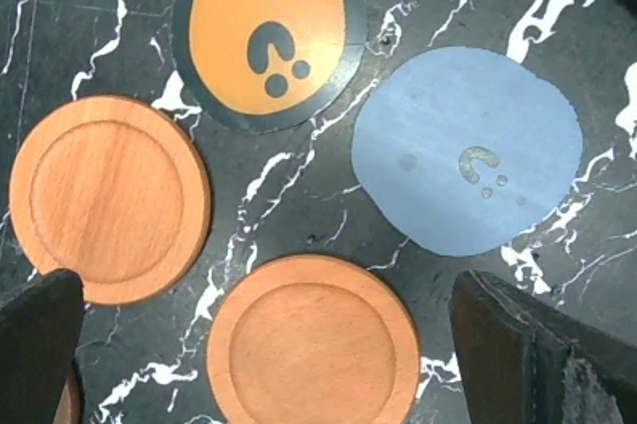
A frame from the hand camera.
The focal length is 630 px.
<question>So in this shot, is the orange-brown coaster near (315, 347) right or left of the grey-blue coaster near (467, 146)?
A) right B) left</question>
<answer>B)</answer>
<question>Quick one: the grey-blue coaster near (467, 146) narrower than 8 inches?
A) No B) Yes</question>
<answer>B)</answer>
<question>To drag the grey-blue coaster near (467, 146) across to the orange-brown coaster near (315, 347), does it go up or down in the image?
A) down B) up</question>
<answer>A)</answer>
